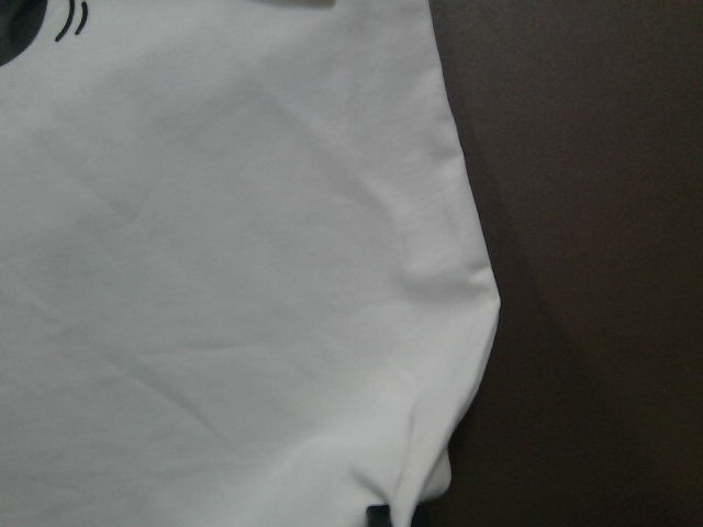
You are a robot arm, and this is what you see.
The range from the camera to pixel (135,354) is twenty-two centimetres.
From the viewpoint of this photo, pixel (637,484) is nineteen centimetres away.
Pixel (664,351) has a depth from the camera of nineteen centimetres.
